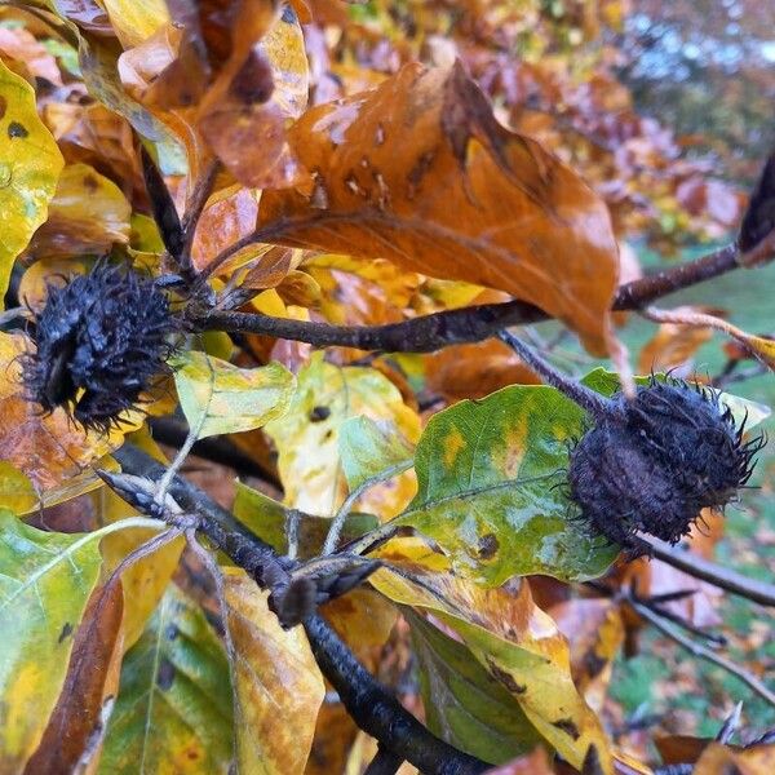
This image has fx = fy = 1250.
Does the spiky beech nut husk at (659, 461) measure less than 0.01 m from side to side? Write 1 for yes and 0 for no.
0
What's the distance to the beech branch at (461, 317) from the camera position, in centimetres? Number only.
14.5
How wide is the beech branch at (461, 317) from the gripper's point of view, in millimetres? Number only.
4
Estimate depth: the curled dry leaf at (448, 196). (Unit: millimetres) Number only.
146
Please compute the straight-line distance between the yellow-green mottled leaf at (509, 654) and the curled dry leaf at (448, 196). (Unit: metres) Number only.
0.063
